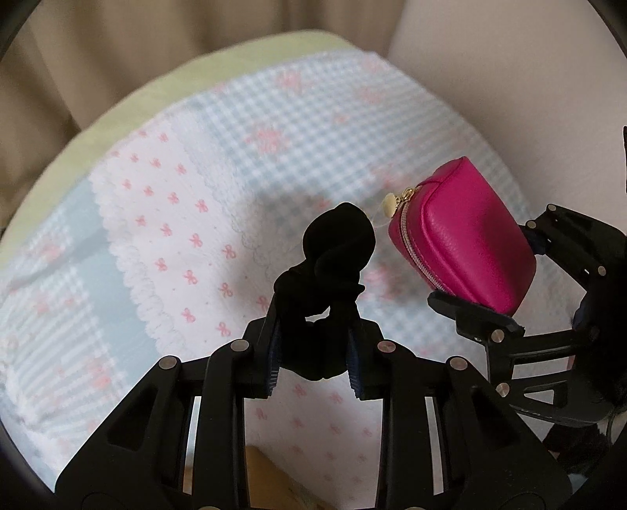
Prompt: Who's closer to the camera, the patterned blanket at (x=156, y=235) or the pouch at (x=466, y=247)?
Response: the pouch

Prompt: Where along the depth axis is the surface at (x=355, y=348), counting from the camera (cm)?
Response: 8 centimetres

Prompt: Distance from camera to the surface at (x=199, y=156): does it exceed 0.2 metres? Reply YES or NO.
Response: YES

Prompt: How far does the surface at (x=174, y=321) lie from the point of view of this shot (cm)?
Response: 21 centimetres

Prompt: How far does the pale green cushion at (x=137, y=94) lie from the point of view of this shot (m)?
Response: 0.29 metres

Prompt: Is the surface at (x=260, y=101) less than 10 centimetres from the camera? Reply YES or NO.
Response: NO

